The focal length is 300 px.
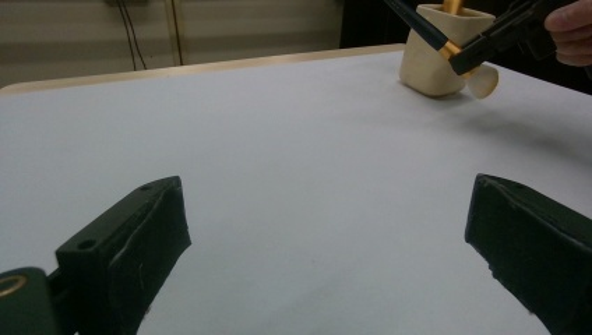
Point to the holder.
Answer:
(437, 59)

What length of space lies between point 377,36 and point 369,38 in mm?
47

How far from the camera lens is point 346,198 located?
249 mm

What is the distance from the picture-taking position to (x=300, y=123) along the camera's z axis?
0.343 metres

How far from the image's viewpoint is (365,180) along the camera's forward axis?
27.0 cm

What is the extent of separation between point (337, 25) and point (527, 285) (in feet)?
6.236

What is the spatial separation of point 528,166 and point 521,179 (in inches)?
1.25

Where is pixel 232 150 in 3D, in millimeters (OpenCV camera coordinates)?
(-60, -16, 290)

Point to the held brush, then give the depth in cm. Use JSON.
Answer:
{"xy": [426, 25], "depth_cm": 33.1}

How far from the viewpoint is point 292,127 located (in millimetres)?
333

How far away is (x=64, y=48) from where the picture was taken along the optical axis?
1147mm

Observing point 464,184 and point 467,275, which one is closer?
point 467,275

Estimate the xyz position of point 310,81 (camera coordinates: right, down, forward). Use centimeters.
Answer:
(2.3, -12.6, 44.6)

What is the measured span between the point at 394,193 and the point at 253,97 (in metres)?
0.219

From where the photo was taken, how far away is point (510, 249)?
0.076m

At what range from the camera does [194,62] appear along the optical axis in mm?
1471

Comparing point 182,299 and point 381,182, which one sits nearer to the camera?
point 182,299

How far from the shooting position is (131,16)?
1.212 meters

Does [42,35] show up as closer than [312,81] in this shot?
No
